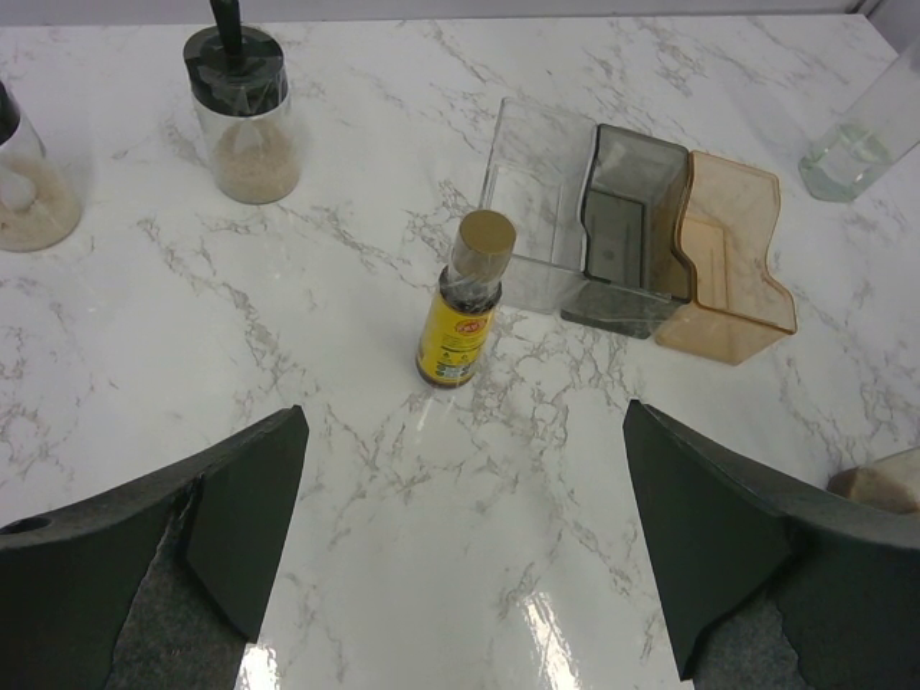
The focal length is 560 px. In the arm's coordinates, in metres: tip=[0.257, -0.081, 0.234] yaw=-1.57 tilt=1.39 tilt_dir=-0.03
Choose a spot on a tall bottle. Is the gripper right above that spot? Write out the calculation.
Tall bottle: at (457, 324)
Going straight down, the gripper lands at: (403, 554)
Error right in the image ≈ 0.019 m
Error up in the image ≈ 0.112 m
Image right, in the arm's axes = (cos(yaw), sin(yaw)) = (cos(-1.57), sin(-1.57)) = (0.001, -1.000)
Image up, in the arm's axes = (-sin(yaw), cos(yaw)) = (1.000, 0.001)
Move = error right × image right + error up × image up = 0.019 × (0.001, -1.000) + 0.112 × (1.000, 0.001) = (0.112, -0.019) m
New position = tip + move = (0.257, -0.081) + (0.112, -0.019) = (0.369, -0.100) m
Distance to move = √(0.112² + (-0.019)²) = 0.114 m
Lined up (within 0.02 m)? 0.114 ≥ 0.02, so no
